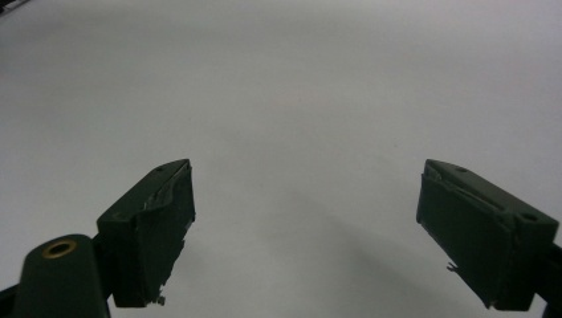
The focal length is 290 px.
Is the spot @ (279,100) at a shallower depth than the surface at (365,210)? (Y/N)
N.

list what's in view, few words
Gripper jaws, plain flat surface

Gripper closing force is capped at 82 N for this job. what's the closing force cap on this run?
The closing force is capped at 82 N.

Are the camera and the surface at (492,162) less than 400 mm apart? (Y/N)
Y.

In terms of depth, which comes first from the camera: the surface at (456,97) or the surface at (294,289)?
The surface at (294,289).

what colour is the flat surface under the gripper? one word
Grey

What depth would a depth sensor at the camera report for the surface at (492,276)?
65 mm.

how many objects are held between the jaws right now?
None, the gap is empty

